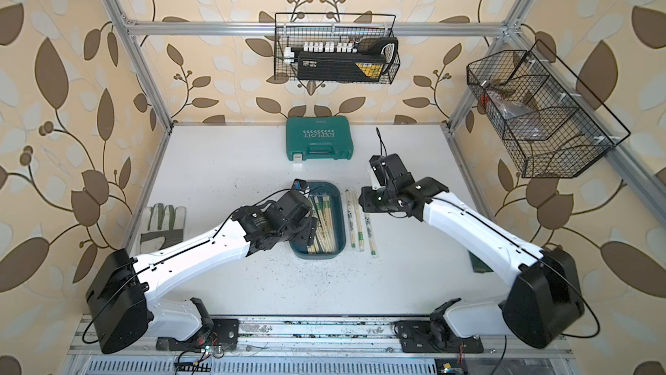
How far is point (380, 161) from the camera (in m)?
0.669
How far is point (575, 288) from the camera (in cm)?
43.4
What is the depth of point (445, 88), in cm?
111.5
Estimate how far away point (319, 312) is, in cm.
79.9
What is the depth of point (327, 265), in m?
0.874
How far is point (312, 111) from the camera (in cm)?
122.1
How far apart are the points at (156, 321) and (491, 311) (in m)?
0.570
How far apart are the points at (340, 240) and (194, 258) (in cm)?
52.6
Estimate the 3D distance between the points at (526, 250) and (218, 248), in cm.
47.8
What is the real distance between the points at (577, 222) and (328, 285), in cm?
63.9
